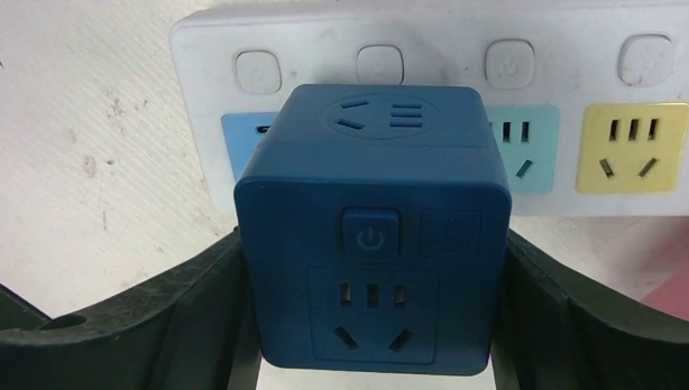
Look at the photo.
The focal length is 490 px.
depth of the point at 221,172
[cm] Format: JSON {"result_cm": 18.9}
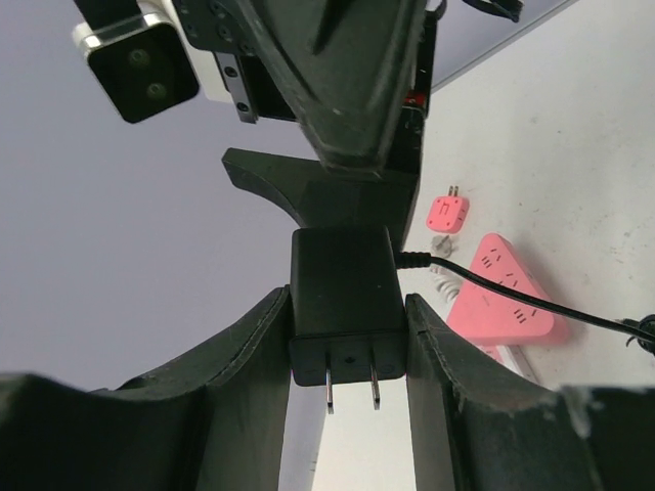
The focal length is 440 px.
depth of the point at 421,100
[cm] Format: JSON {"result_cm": 18.3}
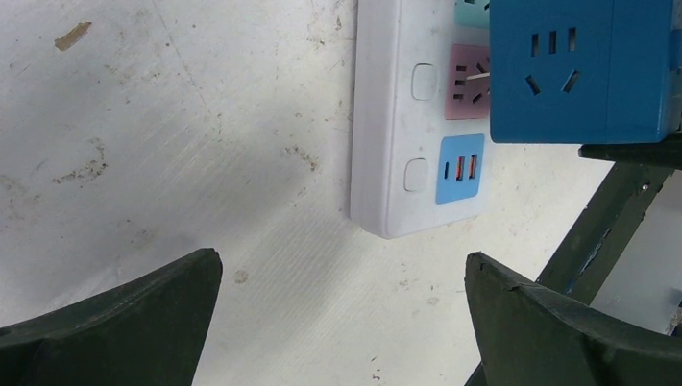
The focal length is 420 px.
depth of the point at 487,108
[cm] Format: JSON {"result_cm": 21.1}
